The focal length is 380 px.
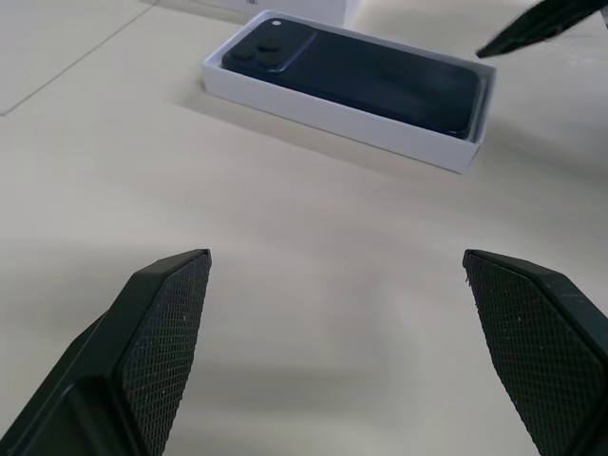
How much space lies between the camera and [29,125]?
8.07 inches

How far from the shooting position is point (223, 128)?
0.22m

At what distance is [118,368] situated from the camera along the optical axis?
56mm

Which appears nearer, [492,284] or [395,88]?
[492,284]

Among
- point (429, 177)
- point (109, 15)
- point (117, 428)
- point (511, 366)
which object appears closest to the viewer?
point (117, 428)

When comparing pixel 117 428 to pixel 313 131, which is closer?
pixel 117 428

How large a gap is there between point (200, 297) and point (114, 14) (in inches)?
11.49

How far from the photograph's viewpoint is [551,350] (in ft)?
0.22

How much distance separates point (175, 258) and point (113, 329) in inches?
1.16

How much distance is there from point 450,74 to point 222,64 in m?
0.14

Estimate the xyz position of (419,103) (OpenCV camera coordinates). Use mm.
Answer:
(67, -73, 215)

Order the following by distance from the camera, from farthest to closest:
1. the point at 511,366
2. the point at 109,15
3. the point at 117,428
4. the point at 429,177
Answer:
1. the point at 109,15
2. the point at 429,177
3. the point at 511,366
4. the point at 117,428

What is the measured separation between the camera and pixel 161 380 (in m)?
0.07

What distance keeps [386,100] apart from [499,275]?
0.16 m

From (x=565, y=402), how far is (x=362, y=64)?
0.22 metres

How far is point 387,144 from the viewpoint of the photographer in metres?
0.21

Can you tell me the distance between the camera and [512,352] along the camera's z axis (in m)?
0.08

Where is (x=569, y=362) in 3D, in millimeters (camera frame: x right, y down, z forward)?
(45, 23, 62)

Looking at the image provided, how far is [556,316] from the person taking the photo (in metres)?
0.07

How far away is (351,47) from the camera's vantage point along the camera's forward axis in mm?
248

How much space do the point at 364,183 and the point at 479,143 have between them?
64 mm

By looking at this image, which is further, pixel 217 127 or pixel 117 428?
pixel 217 127

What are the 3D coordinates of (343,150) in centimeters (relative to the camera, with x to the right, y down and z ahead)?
(2.3, -4.5, 21.4)
